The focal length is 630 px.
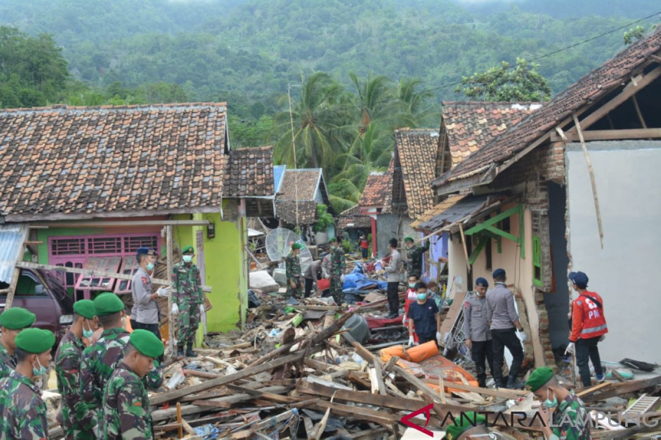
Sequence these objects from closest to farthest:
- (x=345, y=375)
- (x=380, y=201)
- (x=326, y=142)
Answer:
(x=345, y=375) < (x=380, y=201) < (x=326, y=142)

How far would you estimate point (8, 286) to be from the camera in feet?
40.1

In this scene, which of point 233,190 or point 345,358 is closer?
point 345,358

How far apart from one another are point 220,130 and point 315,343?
24.1ft

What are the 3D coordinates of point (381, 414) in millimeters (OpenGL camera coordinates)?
(582, -2224, -7172)

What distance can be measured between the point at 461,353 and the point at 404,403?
15.7ft

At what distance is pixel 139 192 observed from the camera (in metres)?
12.9

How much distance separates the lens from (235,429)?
7.00m

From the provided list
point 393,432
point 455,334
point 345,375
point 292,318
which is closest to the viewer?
point 393,432

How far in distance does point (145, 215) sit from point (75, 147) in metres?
3.52

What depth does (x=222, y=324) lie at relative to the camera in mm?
15844

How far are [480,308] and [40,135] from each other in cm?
1133

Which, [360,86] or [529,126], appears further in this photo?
[360,86]

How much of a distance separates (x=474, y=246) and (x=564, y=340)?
3160 millimetres

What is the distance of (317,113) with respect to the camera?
46438mm

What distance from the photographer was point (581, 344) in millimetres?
8461

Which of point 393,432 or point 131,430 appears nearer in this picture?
point 131,430

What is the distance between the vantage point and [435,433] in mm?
6594

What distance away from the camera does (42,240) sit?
12.8m

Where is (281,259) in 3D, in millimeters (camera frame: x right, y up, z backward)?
(-1983, -1625, -25547)

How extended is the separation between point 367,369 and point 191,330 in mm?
4194

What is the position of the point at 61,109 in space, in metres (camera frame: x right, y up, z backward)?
(-7.00, 2.89, -16.36)

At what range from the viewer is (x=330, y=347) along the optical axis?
984 centimetres
